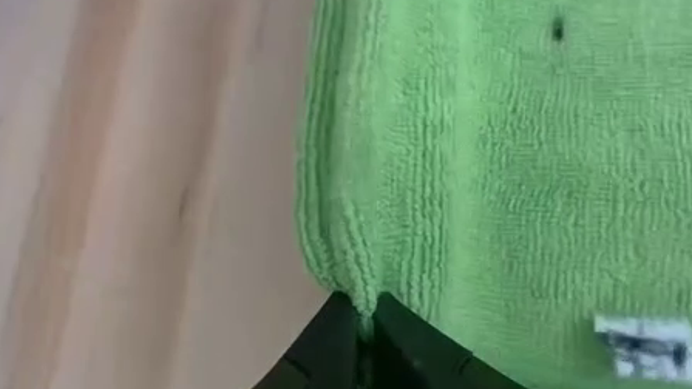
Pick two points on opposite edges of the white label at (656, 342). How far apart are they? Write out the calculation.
True span ≈ 1.5 cm
Edge pixels: (653, 379), (659, 319)
Span in pixels = √((659 − 653)² + (379 − 319)²) = 60 px
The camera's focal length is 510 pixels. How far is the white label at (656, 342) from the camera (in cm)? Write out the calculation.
Depth = focal length × true span ÷ span in pixels = 510 × 1.5 ÷ 60 = 12.8 cm
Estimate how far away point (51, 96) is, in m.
0.202
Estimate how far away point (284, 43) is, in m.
0.185
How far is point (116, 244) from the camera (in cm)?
17.6
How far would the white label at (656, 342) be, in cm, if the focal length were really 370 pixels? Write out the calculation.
Depth = focal length × true span ÷ span in pixels = 370 × 1.5 ÷ 60 = 9.2 cm
